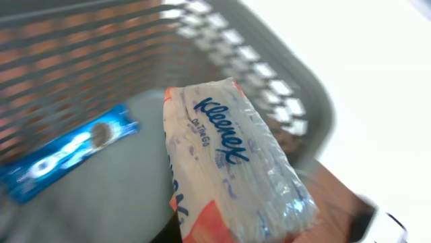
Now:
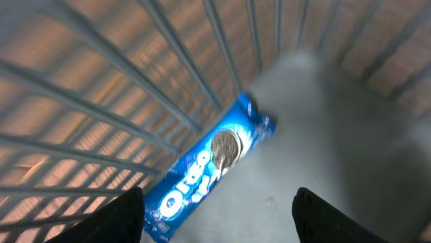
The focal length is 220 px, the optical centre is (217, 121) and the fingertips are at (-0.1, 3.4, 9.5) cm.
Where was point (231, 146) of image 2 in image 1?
[106, 133]
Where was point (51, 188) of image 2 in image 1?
out of view
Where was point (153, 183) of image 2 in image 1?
[24, 153]
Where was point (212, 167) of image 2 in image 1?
[87, 145]
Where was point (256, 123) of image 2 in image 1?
[127, 122]
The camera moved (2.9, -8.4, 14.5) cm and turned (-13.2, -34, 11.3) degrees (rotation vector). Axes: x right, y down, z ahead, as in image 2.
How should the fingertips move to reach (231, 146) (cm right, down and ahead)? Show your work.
Match in image 1: (106, 133)
Lens distortion: small
With the camera's turn undone = (106, 133) rotated by (13.2, 34, -11.3) degrees = (243, 89)
Shift in y = 89 - 146 = -57 px
Pixels from centre = 89 - 121 = -32 px
Depth = (focal length * move down - pixels from centre * move ahead) / shift = (220 * (-8.4) - (-32) * 14.5) / (-57) = (-1848 - (-464)) / (-57) = -1384 / (-57) = 24.3 cm
Right of the camera = (x - centre x) * depth / focal length = (231 - 217) * 24.3 / 220 = 1.5 cm
Down from the camera = (y - centre y) * depth / focal length = (146 - 121) * 24.3 / 220 = 2.8 cm
Offset = (right, down, depth) - fingertips = (1.5, 2.8, 24.3) - (-0.1, 3.4, 9.5) = (1.6, -0.6, 14.8) cm
Would closing now pinch that exact spot? no
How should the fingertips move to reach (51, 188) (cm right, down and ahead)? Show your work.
Match in image 1: out of view, so can't triangulate
Depth by eye: about 16.5 cm
Right of the camera: about -12.6 cm
Down from the camera: about 5.1 cm
Offset = (right, down, depth) - fingertips = (-12.6, 5.1, 16.5) - (-0.1, 3.4, 9.5) = (-12.5, 1.7, 7.0) cm
Would closing now pinch that exact spot? no
